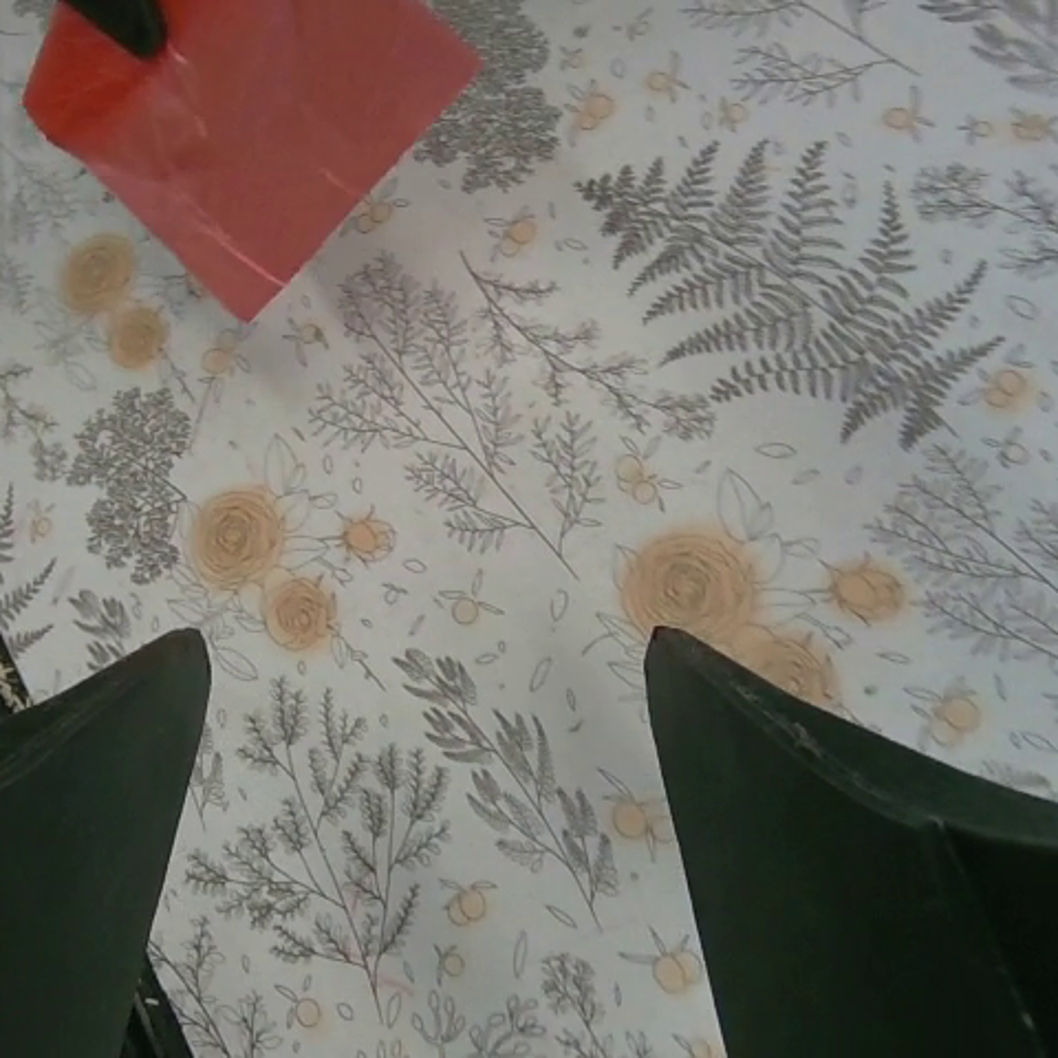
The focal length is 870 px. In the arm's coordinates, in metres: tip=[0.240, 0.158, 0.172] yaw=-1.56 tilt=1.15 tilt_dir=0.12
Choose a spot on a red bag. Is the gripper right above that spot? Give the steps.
Red bag: pixel (256, 111)
Where the gripper would land: (545, 709)
Error right in the image ≈ -0.054 m
Error up in the image ≈ 0.148 m
Image right, in the arm's axes = (cos(yaw), sin(yaw)) = (cos(-1.56), sin(-1.56)) = (0.011, -1.000)
Image up, in the arm's axes = (-sin(yaw), cos(yaw)) = (1.000, 0.011)
Move = error right × image right + error up × image up = -0.054 × (0.011, -1.000) + 0.148 × (1.000, 0.011) = (0.147, 0.056) m
Target = tip + move = (0.240, 0.158) + (0.147, 0.056) = (0.387, 0.214) m
Distance to move = √(0.147² + 0.056²) = 0.157 m
Lined up (within 0.02 m)? 0.157 ≥ 0.02, so no
